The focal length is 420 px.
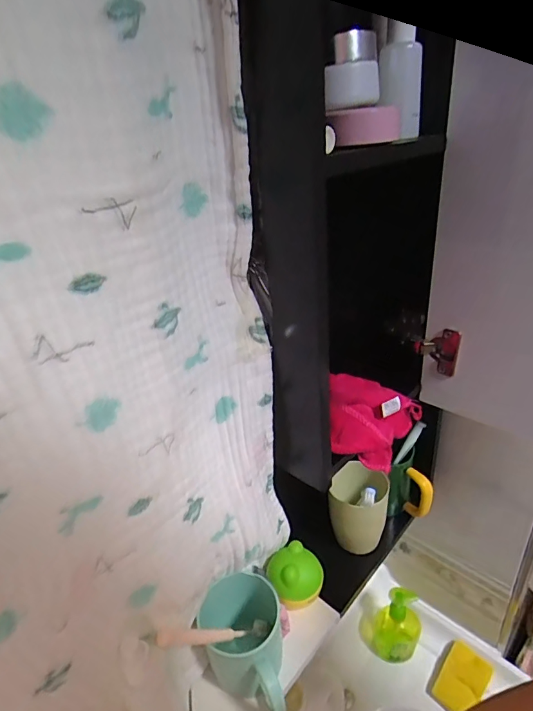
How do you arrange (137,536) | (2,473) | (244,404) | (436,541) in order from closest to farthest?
(2,473) < (137,536) < (244,404) < (436,541)

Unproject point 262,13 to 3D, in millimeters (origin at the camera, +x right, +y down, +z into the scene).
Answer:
(-2, -223, 275)

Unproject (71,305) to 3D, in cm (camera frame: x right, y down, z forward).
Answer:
(-11.5, -2.9, 24.8)

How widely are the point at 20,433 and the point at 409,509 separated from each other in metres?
0.53

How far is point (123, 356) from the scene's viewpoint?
286 millimetres

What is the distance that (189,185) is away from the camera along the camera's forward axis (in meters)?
0.31

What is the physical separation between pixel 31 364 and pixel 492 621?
839 mm

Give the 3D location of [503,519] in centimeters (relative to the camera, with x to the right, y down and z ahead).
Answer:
(35.5, 24.6, 63.2)

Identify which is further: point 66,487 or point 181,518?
point 181,518

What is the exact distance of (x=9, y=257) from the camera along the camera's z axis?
221 millimetres

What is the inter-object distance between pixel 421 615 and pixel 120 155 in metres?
0.91

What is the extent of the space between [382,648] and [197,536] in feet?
2.03

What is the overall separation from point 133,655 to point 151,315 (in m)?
0.28

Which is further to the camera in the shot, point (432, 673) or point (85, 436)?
point (432, 673)

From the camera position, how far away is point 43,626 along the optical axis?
29.9 cm

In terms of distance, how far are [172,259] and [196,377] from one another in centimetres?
10.1

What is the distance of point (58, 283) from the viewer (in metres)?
0.24

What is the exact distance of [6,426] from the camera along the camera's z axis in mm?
247

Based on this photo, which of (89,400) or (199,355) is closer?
(89,400)

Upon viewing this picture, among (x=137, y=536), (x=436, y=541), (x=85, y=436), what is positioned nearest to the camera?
(x=85, y=436)

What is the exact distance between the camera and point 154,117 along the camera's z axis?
0.866ft

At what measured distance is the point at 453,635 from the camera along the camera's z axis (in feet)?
2.54

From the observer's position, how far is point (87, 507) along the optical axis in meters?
0.30
